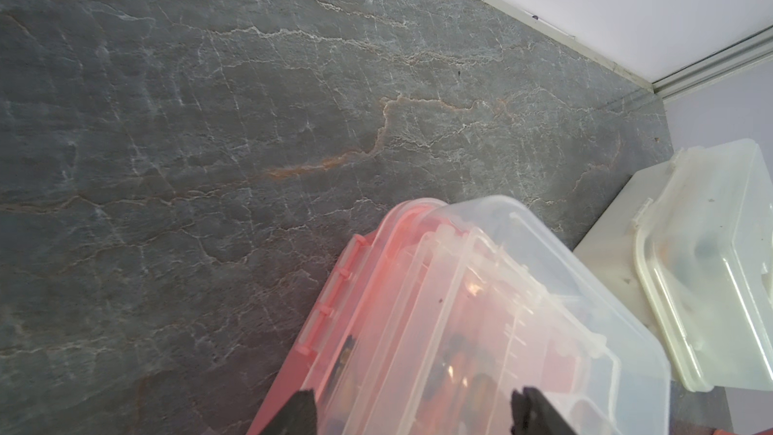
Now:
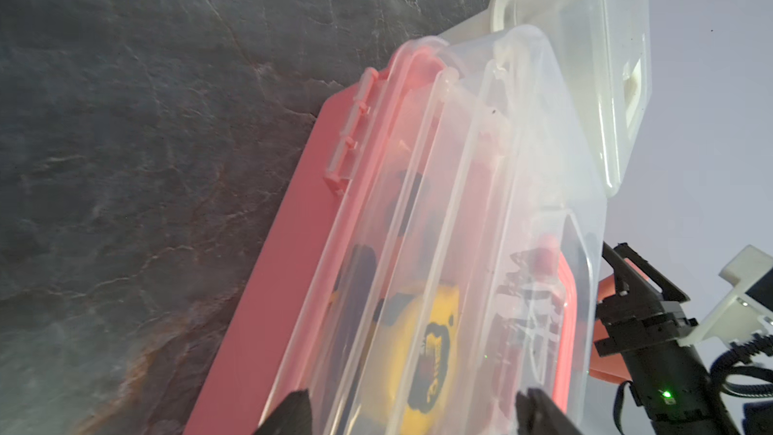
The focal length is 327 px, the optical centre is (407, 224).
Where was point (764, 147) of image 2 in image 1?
out of view
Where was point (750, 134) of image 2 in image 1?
out of view
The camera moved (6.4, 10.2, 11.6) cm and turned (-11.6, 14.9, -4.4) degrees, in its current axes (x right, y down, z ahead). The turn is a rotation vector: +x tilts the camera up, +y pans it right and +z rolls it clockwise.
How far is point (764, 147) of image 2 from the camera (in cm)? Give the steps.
Same point in image 1: out of view, so can't triangulate
Depth by eye ~ 46.3 cm
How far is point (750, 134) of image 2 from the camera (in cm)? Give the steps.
Same point in image 1: out of view, so can't triangulate
Depth by eye ~ 46.9 cm
